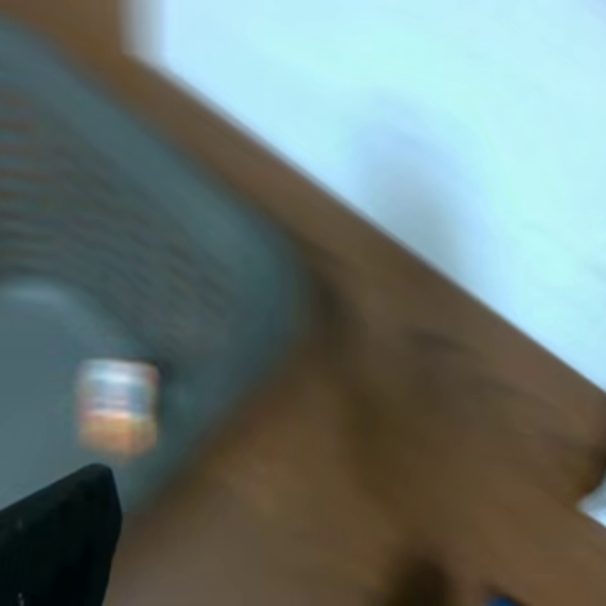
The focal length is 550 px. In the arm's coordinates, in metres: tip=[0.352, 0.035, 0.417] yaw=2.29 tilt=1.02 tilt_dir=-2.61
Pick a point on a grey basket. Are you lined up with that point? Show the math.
Grey basket: at (44, 249)
Going straight down, the gripper lands at: (213, 597)
Gap right in the image ≈ -0.178 m
Gap up in the image ≈ 0.240 m
Image right, in the arm's axes = (cos(yaw), sin(yaw)) = (cos(2.29), sin(2.29)) = (-0.659, 0.752)
Image up, in the arm's axes = (-sin(yaw), cos(yaw)) = (-0.752, -0.659)
Move = gap right × image right + gap up × image up = -0.178 × (-0.659, 0.752) + 0.240 × (-0.752, -0.659) = (-0.063, -0.292) m
Goal = tip + move = (0.352, 0.035) + (-0.063, -0.292) = (0.289, -0.257) m
Length of the move = √((-0.063)² + (-0.292)²) = 0.299 m
Lined up (within 0.02 m)? 0.299 ≥ 0.02, so no
